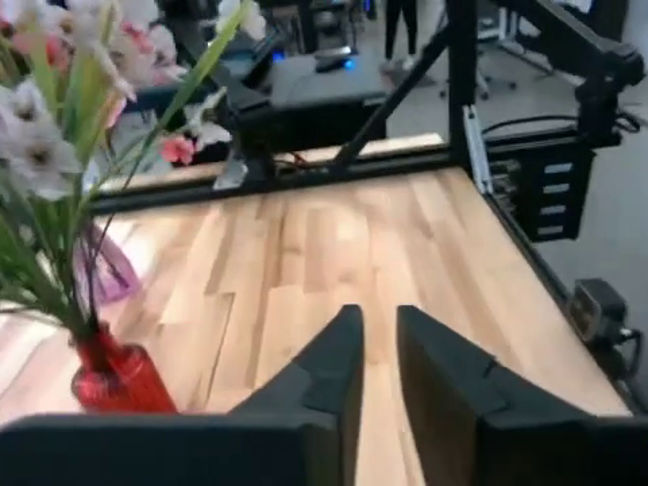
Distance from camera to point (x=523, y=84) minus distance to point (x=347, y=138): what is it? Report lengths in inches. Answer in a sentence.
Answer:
The front-to-back separation from point (x=347, y=138) back to point (x=523, y=84) is 110.2 in.
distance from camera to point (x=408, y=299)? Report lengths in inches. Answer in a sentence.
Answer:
Point (x=408, y=299) has a depth from the camera of 19.7 in.
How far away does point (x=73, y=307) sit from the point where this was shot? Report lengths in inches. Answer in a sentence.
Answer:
Relative to the camera, point (x=73, y=307) sits at a depth of 11.8 in.
